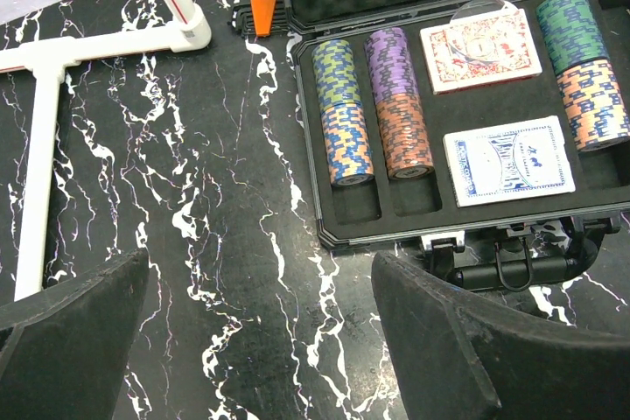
**Question:** Looking at the image, how far left or right of the fingertips is the red-backed deck seen at (479,49) (inches)?
**Answer:** 7.7 to the right

**Question:** What's the sideways correction so the jaws line up with the blue-backed deck seen at (508,159) (inches)?
**Answer:** 8.2 to the right

**Question:** Does the end effector have to travel left to line up with the case handle? Yes or no?
**Answer:** No

